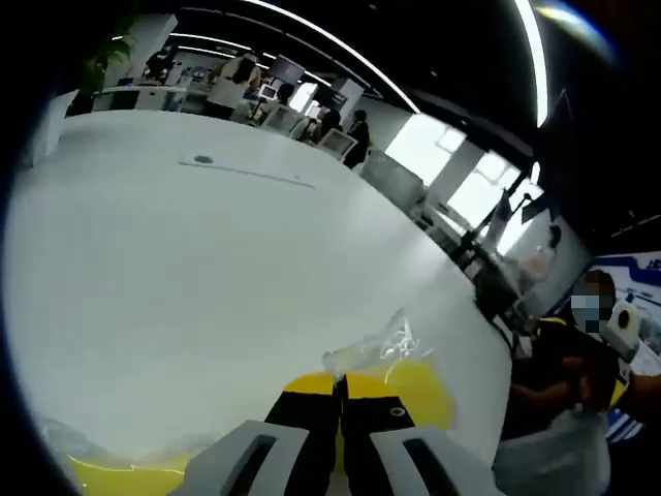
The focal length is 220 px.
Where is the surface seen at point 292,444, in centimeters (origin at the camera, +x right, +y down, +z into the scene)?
(-1.5, 5.2, 4.8)

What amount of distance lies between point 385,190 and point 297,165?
3.053 feet

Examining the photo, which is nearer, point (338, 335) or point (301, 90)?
point (338, 335)

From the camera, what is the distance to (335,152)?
8.352ft

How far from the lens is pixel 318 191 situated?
445 millimetres

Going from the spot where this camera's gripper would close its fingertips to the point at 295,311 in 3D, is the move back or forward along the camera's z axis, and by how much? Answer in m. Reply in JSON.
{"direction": "forward", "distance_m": 0.055}

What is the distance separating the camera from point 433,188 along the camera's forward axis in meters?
4.187

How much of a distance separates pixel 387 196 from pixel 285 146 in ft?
2.778

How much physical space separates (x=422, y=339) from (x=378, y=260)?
14.2 cm

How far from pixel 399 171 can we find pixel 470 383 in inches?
53.77

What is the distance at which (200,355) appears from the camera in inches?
4.19

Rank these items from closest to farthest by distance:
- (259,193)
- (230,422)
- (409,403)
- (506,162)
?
(230,422)
(409,403)
(259,193)
(506,162)

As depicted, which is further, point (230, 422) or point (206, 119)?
point (206, 119)

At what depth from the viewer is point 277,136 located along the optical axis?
752 millimetres

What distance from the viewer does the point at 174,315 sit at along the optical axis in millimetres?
112

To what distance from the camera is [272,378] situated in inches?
4.88

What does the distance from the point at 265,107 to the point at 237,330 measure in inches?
106.39

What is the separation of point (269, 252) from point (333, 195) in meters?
0.308

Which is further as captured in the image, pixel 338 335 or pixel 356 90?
pixel 356 90

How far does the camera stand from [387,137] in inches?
185.14

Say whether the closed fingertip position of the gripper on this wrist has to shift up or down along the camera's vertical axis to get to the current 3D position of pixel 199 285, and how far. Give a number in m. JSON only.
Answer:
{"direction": "up", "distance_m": 0.039}

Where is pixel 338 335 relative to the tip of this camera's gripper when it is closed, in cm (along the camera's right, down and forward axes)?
(-0.1, 0.6, 6.0)

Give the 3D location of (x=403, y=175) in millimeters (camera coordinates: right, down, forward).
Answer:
(408, -632, 1321)

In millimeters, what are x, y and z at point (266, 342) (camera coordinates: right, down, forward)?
(-53, 51, 142)

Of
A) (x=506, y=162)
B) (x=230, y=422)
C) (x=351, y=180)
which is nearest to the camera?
(x=230, y=422)

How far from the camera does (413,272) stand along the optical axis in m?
0.388

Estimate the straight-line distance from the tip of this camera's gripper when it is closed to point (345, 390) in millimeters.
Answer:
32
